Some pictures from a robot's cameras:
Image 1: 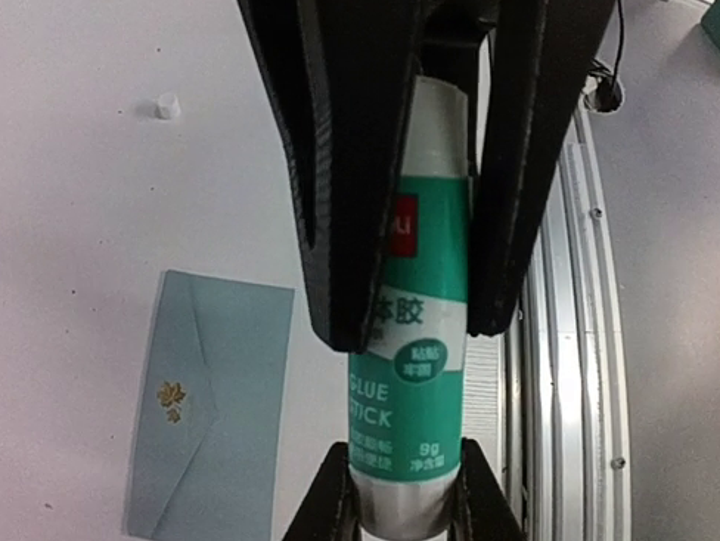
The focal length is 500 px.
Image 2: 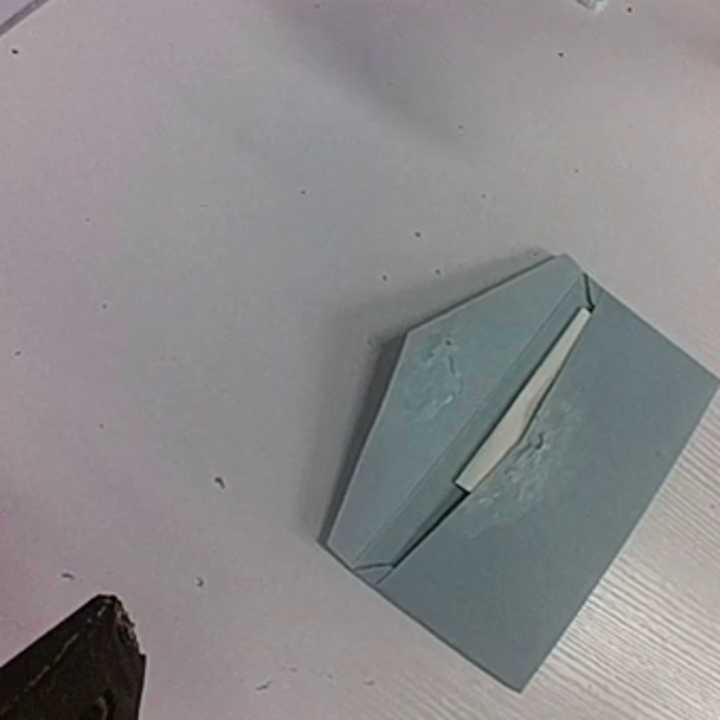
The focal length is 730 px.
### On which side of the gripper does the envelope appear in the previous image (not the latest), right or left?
left

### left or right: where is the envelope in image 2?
right

